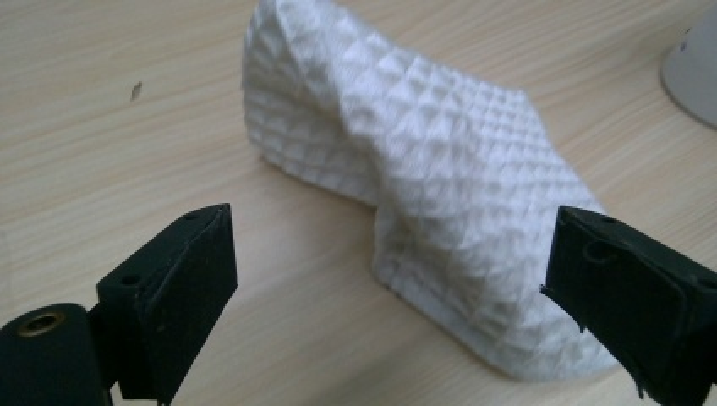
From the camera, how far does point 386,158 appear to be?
0.107 m

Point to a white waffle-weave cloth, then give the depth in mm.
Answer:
(438, 161), 112 mm

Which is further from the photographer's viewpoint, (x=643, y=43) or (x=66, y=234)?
(x=643, y=43)

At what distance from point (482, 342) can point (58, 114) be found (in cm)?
26.0

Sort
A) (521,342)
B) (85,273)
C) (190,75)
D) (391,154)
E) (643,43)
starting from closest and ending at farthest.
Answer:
(391,154) → (521,342) → (85,273) → (190,75) → (643,43)

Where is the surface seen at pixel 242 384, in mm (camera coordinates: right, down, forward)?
(-46, 73, 145)

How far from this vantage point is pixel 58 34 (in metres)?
0.250

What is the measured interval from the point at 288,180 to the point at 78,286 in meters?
0.106

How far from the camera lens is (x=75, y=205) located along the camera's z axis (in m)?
0.184

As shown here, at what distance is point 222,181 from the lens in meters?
0.193

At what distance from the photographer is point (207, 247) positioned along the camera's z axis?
0.081m

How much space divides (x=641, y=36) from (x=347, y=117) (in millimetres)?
282

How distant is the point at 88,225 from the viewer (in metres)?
0.178

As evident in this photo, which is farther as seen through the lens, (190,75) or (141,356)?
(190,75)

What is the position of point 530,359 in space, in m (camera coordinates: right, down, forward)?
(0.066, 0.060, 0.138)

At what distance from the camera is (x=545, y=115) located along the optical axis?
8.79 inches

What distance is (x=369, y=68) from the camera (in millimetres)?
107

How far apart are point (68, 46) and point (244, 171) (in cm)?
16.8
